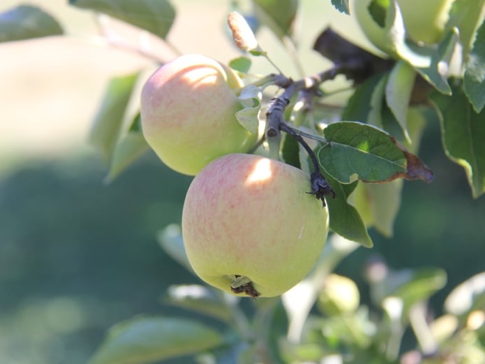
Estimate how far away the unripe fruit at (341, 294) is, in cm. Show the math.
Opposite edges: (334, 273), (334, 315)
Physical span ~ 2.3 cm
Span in the image = 315 - 273 = 42 px
Focal length ~ 2820 px
Distance = focal length * physical span / span in the image = 2820 * 2.3 / 42 = 154.4 cm
